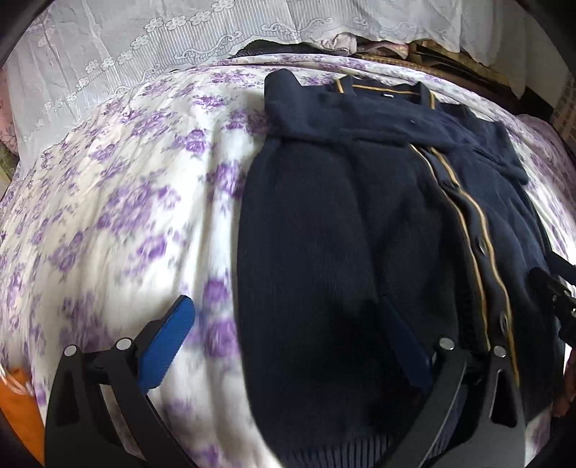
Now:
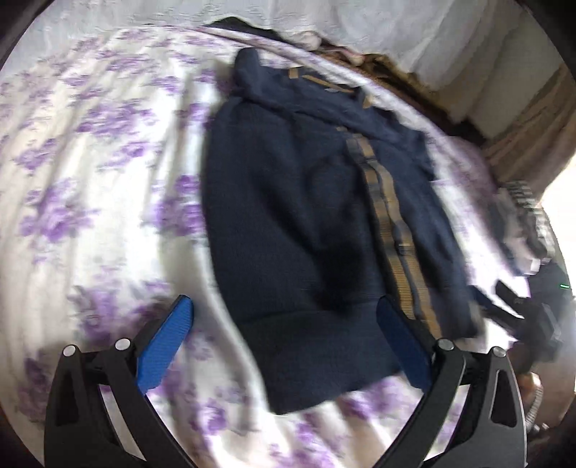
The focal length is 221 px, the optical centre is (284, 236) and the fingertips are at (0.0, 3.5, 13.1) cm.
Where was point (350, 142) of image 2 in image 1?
[424, 165]
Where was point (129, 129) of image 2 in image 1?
[145, 220]
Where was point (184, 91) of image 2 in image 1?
[212, 146]
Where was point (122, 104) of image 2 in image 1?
[140, 184]
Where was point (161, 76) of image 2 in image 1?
[183, 134]
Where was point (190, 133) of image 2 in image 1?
[217, 209]
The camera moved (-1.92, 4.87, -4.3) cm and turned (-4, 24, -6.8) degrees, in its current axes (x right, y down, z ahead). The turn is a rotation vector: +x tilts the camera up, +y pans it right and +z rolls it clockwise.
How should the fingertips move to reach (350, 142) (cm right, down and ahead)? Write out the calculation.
In image 1: (424, 165)
Lens distortion: too large to triangulate
Depth by eye: about 23.8 cm
Right of the camera: about 7.8 cm
Down from the camera: about -11.2 cm
Offset = (right, down, depth) - fingertips = (7.8, -11.2, 23.8) - (0.0, 3.5, 13.1) = (7.8, -14.7, 10.7) cm
Would closing now pinch that exact spot? no
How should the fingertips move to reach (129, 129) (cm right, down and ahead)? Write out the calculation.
In image 1: (145, 220)
Lens distortion: too large to triangulate
Depth by eye: about 12.7 cm
Right of the camera: about -12.2 cm
Down from the camera: about -8.4 cm
Offset = (right, down, depth) - fingertips = (-12.2, -8.4, 12.7) - (0.0, 3.5, 13.1) = (-12.2, -11.9, -0.4) cm
Would closing now pinch that exact spot? no
